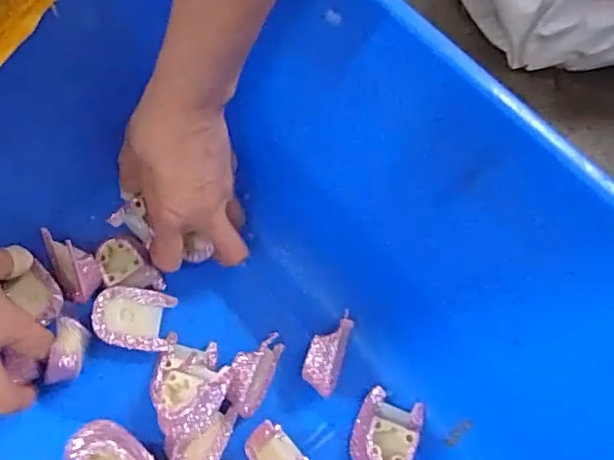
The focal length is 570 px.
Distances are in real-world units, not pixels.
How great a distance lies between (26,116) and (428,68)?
0.779 ft

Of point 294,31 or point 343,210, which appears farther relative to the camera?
point 343,210

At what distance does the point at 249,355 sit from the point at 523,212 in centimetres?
17.9

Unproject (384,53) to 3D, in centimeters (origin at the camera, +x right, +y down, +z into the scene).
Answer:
(3.8, -9.4, 32.5)

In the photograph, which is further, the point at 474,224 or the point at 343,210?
the point at 343,210

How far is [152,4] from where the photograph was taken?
338mm

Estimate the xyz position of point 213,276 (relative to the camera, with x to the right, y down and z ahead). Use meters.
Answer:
(-0.071, 0.035, 0.422)

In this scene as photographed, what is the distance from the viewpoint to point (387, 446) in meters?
0.385

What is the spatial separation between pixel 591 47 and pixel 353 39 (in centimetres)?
77.9

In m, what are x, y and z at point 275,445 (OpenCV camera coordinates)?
(-0.022, 0.133, 0.355)

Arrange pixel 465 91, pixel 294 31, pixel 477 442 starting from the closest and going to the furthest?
1. pixel 465 91
2. pixel 294 31
3. pixel 477 442

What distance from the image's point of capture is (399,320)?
39.4 centimetres

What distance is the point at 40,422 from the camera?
369 millimetres

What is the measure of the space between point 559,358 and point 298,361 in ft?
0.517

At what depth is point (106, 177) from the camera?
0.392 metres

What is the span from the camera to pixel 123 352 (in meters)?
0.397

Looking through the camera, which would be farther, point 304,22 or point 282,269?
point 282,269

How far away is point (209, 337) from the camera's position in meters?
0.402

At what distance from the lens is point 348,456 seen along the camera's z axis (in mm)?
392

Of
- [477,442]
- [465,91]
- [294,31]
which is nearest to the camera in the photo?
[465,91]

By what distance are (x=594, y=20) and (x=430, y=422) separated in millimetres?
786

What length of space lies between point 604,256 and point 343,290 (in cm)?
15.5

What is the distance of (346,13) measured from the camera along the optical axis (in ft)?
1.056
